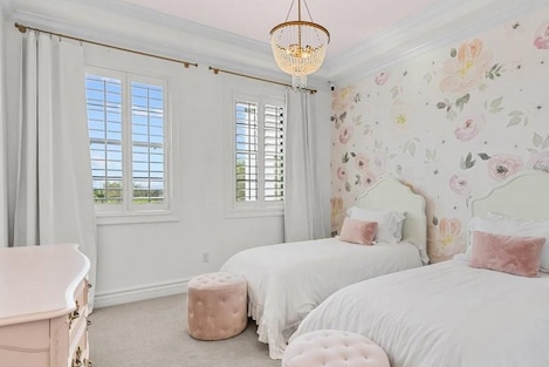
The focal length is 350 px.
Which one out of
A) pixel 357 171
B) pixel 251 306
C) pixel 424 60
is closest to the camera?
pixel 251 306

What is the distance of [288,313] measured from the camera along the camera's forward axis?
2.47m

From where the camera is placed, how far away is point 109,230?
3.47 meters

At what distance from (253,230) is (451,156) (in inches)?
92.5

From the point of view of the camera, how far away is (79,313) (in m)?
1.38

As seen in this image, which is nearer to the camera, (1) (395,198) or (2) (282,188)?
(1) (395,198)

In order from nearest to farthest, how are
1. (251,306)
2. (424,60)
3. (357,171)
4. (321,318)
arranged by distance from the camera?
(321,318), (251,306), (424,60), (357,171)

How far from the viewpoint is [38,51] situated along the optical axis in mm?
3153

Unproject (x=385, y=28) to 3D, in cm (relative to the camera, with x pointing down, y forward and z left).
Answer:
(-157, 361, -115)

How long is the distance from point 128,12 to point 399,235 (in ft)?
11.1

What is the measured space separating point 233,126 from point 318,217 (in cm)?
162

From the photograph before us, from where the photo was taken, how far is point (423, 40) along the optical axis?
3.54 meters

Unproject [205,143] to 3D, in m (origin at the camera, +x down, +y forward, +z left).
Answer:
(-0.43, 3.97, 0.76)

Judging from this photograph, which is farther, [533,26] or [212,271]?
[212,271]

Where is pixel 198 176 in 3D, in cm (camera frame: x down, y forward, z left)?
(-7, 393, 83)

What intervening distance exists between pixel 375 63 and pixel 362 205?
5.51 feet

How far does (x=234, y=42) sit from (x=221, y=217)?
193 cm

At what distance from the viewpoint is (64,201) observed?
3184 millimetres

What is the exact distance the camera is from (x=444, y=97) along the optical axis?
11.3 ft

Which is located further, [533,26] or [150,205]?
[150,205]

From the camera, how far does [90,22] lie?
3316 mm

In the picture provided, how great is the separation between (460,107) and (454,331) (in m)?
2.52

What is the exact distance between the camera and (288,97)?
4.47m
